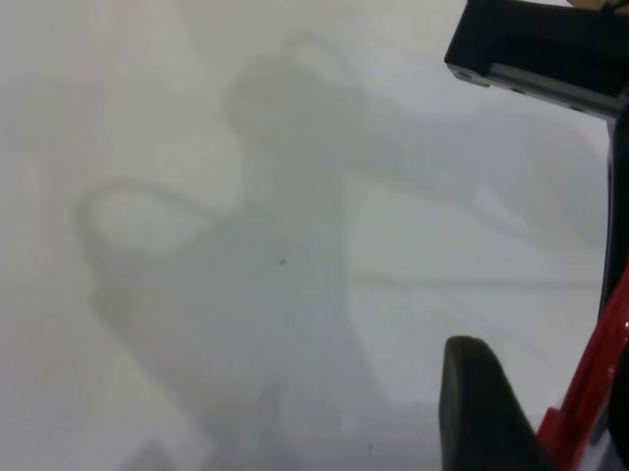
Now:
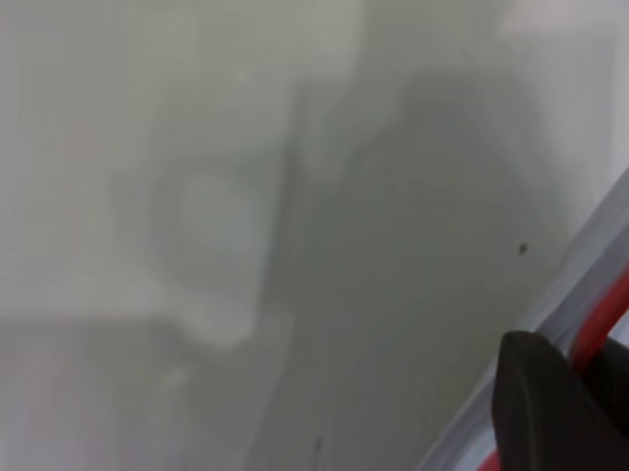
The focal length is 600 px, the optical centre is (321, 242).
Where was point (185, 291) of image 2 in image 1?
out of view
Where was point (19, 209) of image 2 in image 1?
out of view
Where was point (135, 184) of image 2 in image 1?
out of view
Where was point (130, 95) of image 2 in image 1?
out of view
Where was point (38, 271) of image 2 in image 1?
out of view
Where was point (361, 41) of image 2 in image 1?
[59, 287]
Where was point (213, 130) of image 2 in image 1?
out of view
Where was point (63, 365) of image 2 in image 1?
out of view
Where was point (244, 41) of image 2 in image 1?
out of view
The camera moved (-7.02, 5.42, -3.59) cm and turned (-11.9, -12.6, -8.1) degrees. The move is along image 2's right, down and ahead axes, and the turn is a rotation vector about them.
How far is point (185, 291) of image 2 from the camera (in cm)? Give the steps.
Match in image 1: out of view, so can't triangulate
Estimated depth ~ 24.8 cm
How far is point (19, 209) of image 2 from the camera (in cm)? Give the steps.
Match in image 1: out of view, so can't triangulate
Estimated depth ~ 23.1 cm
